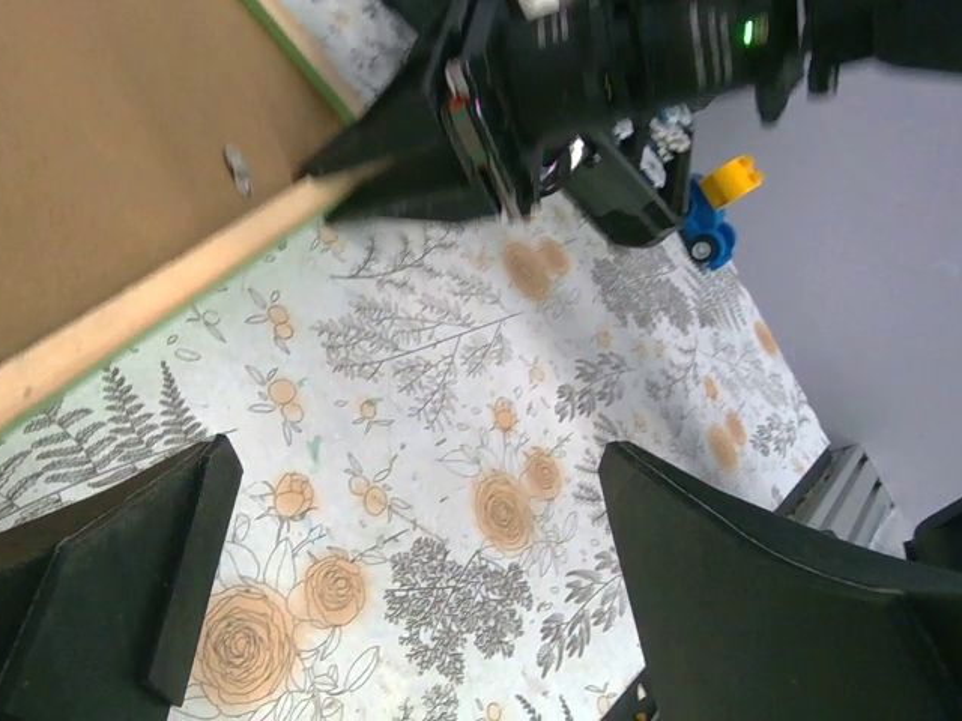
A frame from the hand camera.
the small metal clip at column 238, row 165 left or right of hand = left
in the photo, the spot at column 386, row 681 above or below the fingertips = below
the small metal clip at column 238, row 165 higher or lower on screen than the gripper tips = higher
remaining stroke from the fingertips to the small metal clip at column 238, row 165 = 176mm
